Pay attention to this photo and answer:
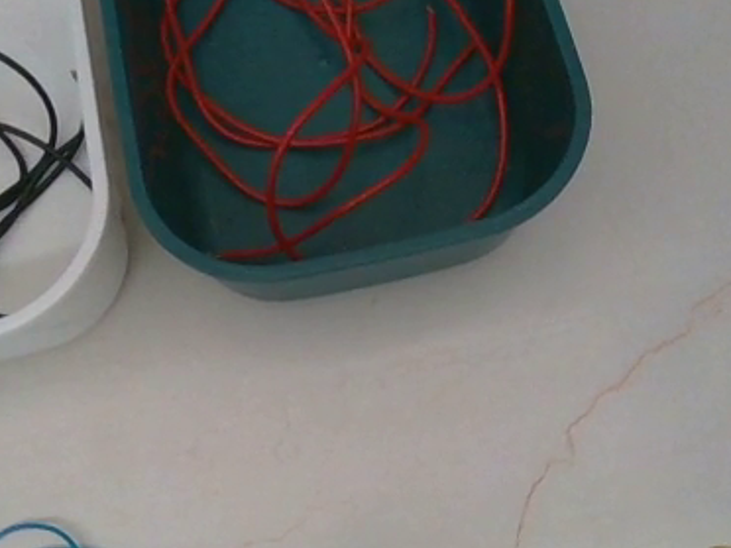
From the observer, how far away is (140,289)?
32.2 cm

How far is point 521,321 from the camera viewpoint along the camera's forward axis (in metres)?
0.317

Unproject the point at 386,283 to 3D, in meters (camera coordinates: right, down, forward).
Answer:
(0.008, 0.004, 0.323)

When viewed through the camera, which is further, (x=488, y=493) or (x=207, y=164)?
(x=207, y=164)

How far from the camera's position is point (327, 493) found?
29.4 cm

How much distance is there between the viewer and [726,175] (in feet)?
1.109

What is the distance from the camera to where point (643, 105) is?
0.350 m

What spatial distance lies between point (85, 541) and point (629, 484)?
0.210 meters

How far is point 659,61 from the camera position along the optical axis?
35.7cm

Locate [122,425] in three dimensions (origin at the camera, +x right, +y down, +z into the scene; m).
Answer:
(-0.098, 0.061, 0.303)

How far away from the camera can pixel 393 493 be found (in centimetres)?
29.5

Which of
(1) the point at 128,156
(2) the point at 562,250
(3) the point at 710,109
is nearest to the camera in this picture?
(1) the point at 128,156

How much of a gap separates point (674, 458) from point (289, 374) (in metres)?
0.151

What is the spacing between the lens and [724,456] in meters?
0.299

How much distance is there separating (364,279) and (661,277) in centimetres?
12.4

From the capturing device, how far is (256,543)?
0.945ft

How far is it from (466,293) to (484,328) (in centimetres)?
1.6

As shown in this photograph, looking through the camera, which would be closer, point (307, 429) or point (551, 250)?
point (307, 429)

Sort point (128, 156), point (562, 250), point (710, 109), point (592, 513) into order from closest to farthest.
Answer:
point (128, 156) < point (592, 513) < point (562, 250) < point (710, 109)

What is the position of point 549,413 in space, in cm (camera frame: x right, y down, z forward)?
(7.1, 5.4, 30.5)

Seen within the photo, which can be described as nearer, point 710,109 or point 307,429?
point 307,429

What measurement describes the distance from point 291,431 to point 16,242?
0.147 metres

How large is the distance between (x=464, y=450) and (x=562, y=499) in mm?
40
